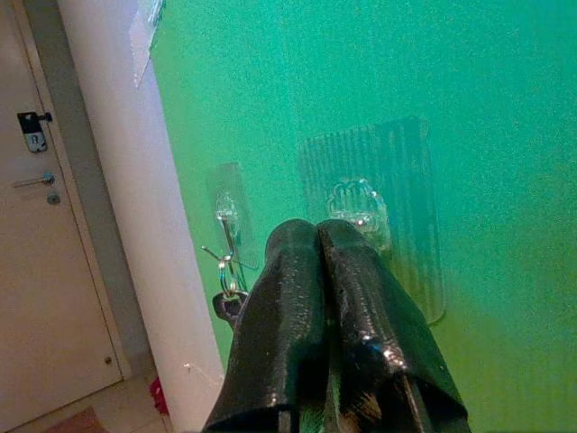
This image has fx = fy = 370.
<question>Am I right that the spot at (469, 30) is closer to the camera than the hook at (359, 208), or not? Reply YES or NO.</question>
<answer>YES</answer>
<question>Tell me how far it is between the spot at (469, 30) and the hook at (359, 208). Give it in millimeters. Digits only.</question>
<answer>55</answer>
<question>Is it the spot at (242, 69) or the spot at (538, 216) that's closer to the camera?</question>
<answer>spot at (538, 216)</answer>
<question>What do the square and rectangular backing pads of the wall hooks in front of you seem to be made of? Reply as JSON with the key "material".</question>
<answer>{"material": "clear plastic"}</answer>
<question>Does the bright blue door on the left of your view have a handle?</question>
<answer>Yes, but the door is whitish, not blue.</answer>
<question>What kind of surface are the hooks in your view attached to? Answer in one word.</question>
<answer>Wall</answer>
